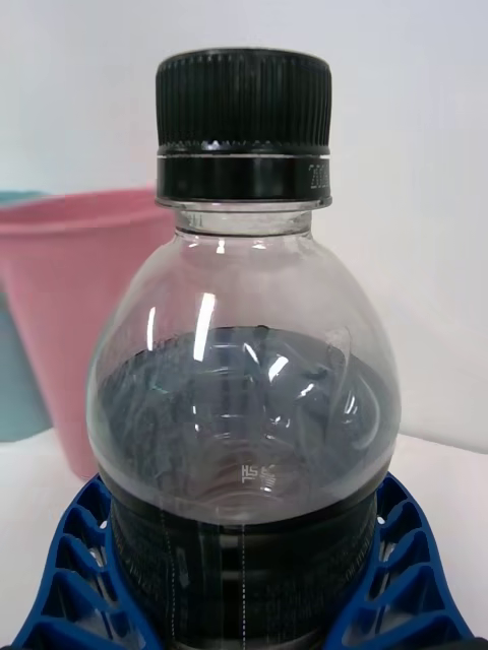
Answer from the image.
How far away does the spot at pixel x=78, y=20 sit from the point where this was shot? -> 33.5cm.
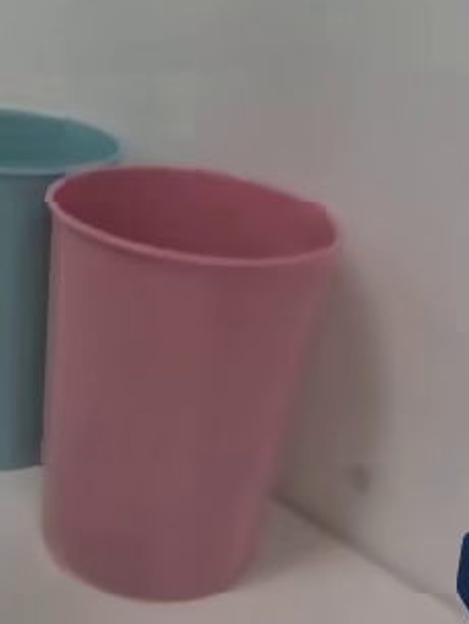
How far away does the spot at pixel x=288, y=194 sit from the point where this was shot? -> 49.6cm.
